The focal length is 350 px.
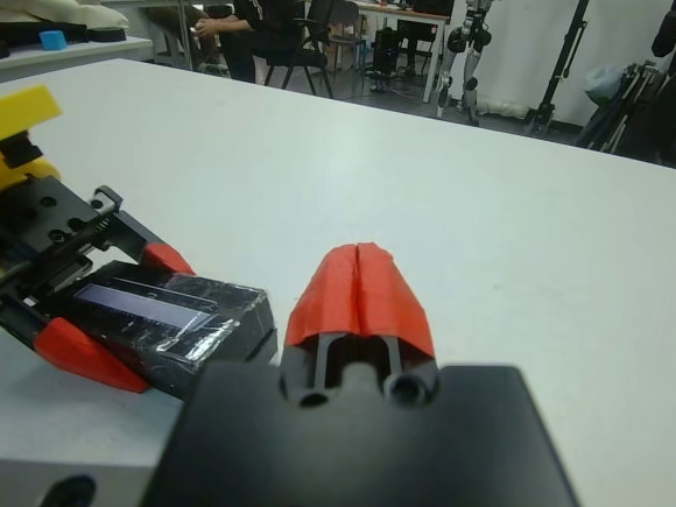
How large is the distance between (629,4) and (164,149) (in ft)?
11.502

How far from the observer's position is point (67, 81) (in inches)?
24.20

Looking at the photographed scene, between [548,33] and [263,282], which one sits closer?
[263,282]

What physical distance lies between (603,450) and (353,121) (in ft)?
1.540

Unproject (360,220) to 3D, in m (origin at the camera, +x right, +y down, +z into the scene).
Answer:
(0.020, -0.028, 0.307)

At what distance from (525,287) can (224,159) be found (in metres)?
0.326

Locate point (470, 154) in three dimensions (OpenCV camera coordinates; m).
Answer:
(0.165, -0.123, 0.439)

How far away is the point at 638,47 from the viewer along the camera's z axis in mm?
2541

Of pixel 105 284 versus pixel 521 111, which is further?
pixel 521 111

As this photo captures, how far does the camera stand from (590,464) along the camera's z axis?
5.82 inches

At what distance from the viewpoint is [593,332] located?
0.698 ft

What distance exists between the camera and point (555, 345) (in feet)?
0.668

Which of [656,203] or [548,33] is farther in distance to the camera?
[548,33]

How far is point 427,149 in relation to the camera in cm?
44.3

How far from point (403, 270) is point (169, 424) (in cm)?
17.3

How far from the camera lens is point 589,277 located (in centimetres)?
25.6

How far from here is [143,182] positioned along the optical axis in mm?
346
